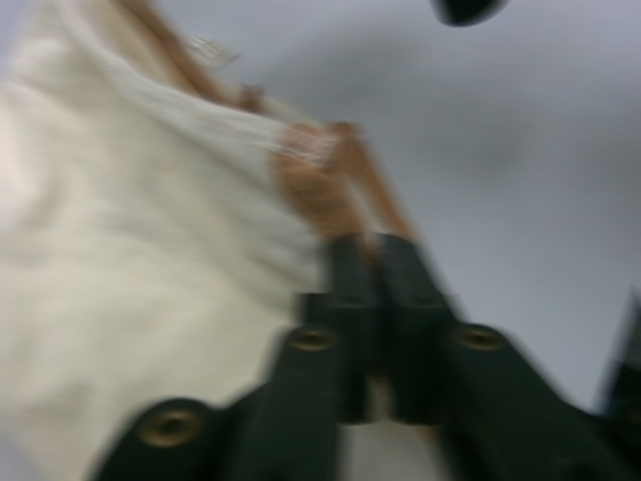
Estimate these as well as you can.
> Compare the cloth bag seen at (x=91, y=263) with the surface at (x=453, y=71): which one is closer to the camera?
cloth bag seen at (x=91, y=263)
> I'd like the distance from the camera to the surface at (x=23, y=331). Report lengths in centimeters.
13.9
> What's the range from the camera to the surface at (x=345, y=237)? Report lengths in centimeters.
11.3
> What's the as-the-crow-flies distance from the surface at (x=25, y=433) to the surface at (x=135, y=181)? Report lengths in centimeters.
8.8
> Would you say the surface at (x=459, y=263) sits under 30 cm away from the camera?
Yes
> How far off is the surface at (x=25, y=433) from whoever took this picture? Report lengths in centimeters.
12.7
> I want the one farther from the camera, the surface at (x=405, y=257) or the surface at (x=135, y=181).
surface at (x=135, y=181)
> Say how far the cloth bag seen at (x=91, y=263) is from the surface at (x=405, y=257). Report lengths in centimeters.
11.1
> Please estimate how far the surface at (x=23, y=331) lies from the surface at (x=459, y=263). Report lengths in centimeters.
15.4
